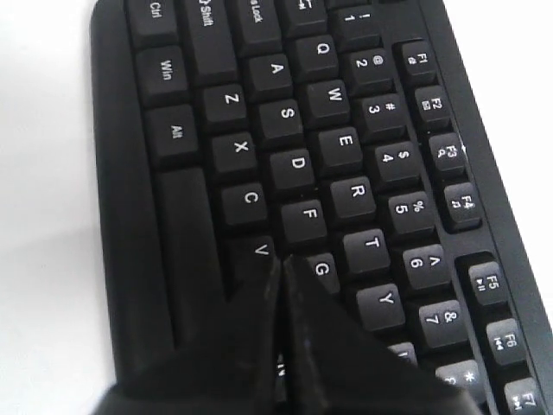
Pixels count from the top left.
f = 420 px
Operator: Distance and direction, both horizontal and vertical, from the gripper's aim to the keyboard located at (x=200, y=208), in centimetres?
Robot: 2.7 centimetres to the left; 1.6 centimetres up.
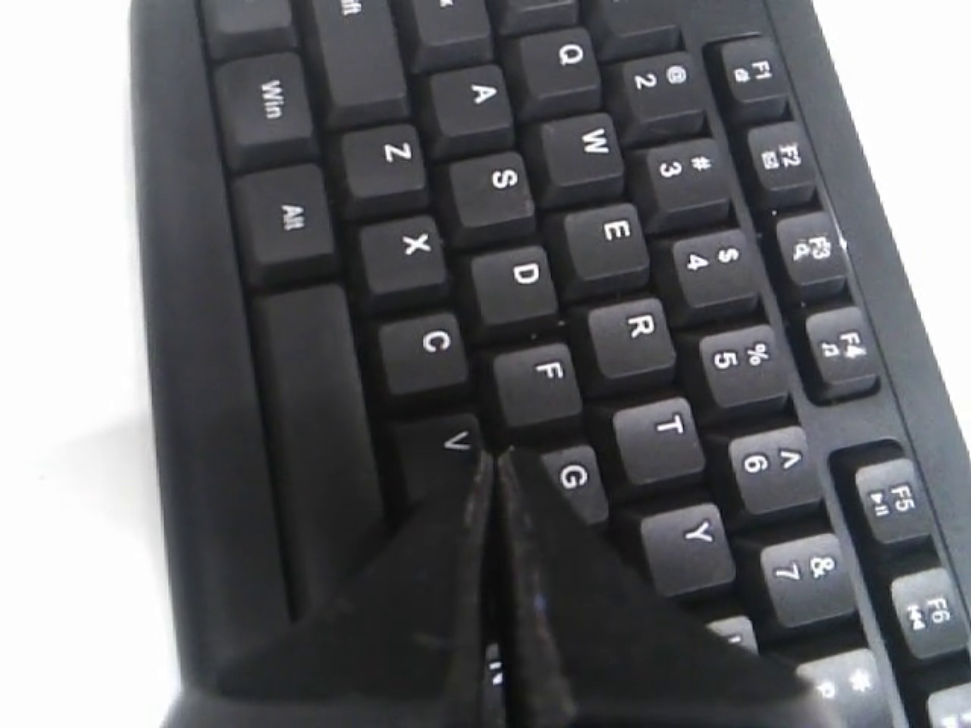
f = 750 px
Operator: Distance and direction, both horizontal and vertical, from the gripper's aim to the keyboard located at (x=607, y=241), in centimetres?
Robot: 2.2 centimetres to the right; 4.0 centimetres up.
